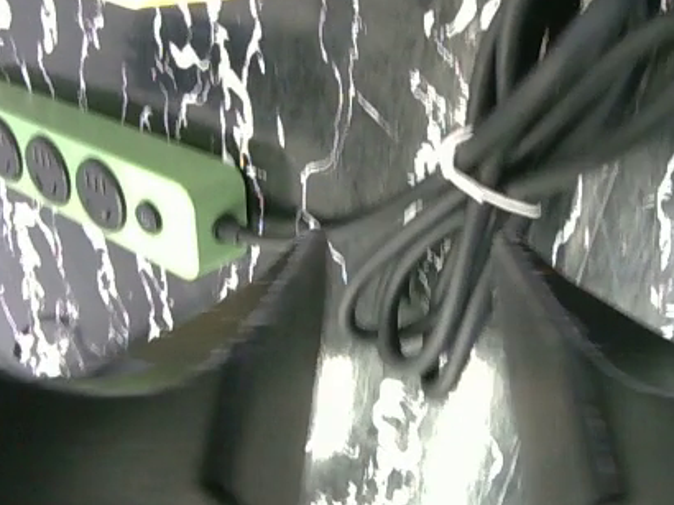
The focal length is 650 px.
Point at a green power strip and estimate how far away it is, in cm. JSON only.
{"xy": [156, 194], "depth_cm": 27.3}
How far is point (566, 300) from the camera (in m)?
0.10
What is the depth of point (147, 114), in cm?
31.1
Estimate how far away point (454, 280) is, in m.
0.20
